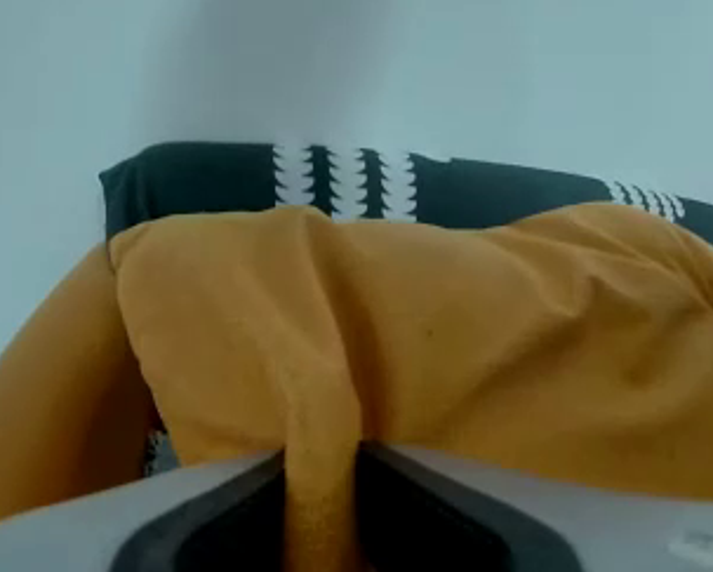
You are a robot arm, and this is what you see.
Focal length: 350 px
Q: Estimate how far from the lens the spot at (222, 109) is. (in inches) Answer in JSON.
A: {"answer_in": 14.8}
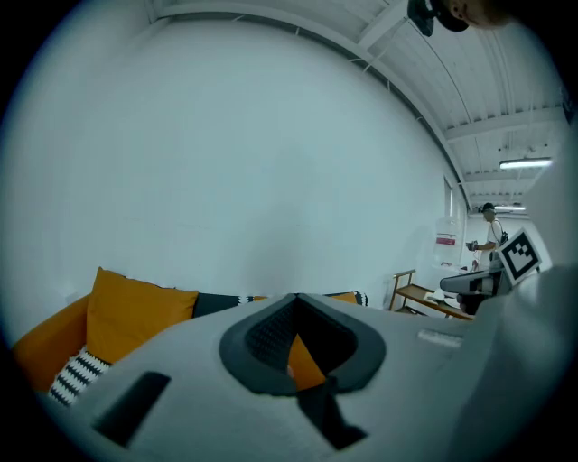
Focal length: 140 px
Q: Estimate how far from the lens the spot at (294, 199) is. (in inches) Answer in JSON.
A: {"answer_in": 25.0}
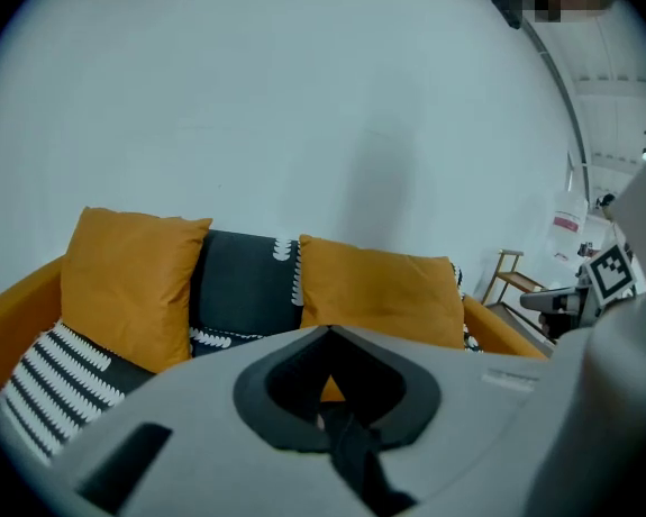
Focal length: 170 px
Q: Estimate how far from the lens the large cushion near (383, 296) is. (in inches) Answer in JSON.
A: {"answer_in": 14.9}
